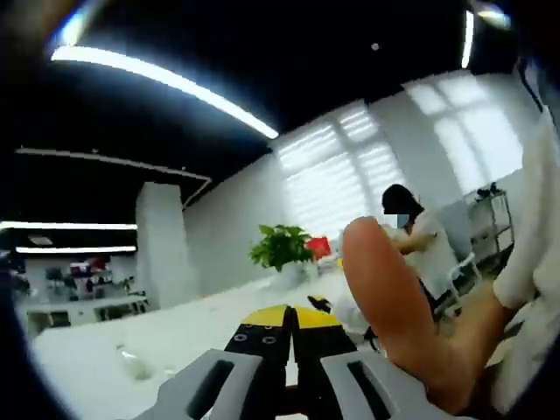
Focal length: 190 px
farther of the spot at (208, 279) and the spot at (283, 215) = the spot at (208, 279)
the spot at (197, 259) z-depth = 3.47 m
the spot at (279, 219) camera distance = 2.70 m
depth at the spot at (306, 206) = 2.53 m
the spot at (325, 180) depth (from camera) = 2.44 m
